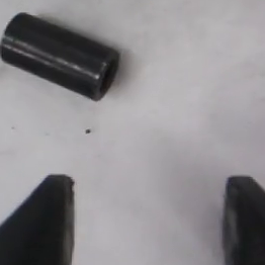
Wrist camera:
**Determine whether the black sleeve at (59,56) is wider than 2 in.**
no

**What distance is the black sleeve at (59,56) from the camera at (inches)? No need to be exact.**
6 in

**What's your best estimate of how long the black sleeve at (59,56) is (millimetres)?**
37 mm

